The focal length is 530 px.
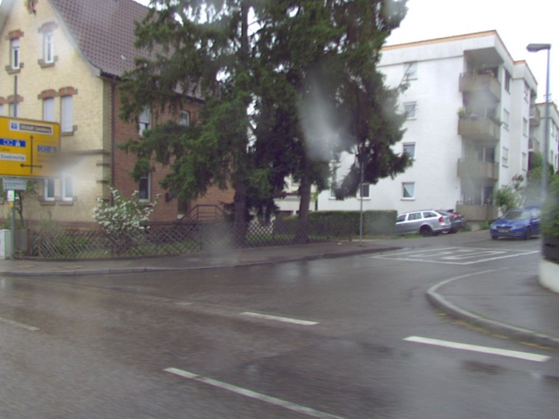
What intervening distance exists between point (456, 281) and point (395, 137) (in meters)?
9.62

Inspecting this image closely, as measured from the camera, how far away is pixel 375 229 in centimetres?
2880

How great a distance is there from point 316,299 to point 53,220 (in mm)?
16532

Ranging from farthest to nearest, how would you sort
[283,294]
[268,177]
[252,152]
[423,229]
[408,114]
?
[423,229]
[408,114]
[252,152]
[268,177]
[283,294]

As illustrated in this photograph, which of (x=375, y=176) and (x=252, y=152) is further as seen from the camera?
(x=375, y=176)

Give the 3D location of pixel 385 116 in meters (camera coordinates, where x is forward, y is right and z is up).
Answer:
(19.93, 3.97, 3.37)

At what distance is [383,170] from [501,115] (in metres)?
19.7

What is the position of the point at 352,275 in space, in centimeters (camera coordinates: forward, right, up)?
(1317, 183, -159)

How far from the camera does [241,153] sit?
16.2 meters

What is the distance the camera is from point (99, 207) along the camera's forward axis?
18.5 metres

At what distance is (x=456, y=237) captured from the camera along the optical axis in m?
28.4

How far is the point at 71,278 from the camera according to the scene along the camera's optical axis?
14.9 meters

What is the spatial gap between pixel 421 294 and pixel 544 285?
2.31 m

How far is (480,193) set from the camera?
41205mm

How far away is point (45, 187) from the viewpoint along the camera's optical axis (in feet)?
79.9

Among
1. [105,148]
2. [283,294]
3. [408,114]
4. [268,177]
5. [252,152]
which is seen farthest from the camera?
[105,148]

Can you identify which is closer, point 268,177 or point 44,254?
point 268,177

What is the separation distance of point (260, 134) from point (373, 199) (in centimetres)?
2171

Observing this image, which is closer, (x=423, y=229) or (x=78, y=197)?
(x=78, y=197)

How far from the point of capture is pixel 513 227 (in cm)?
2581

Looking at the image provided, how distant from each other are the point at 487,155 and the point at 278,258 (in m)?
26.3

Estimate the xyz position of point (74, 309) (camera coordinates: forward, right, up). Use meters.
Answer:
(22.53, -8.74, -4.14)

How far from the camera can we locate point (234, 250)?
1803 centimetres
